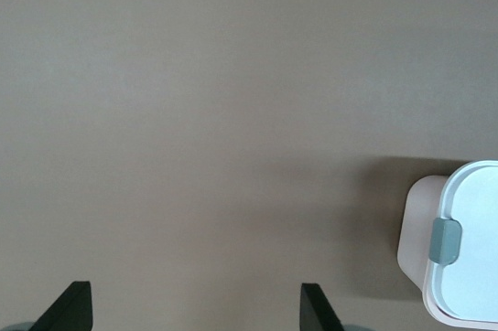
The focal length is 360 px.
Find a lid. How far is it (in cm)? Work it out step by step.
Pixel: (466, 281)
Endpoints: (466, 165), (466, 319)
Size in the image = 319 - 165 = 154 px
Actual size ~ 23.1 cm
Depth = focal length * actual size / size in the image = 360 * 23.1 / 154 = 54.0 cm
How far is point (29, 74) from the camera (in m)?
0.609
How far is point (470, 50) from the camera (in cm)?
61.6
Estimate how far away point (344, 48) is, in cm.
61.2
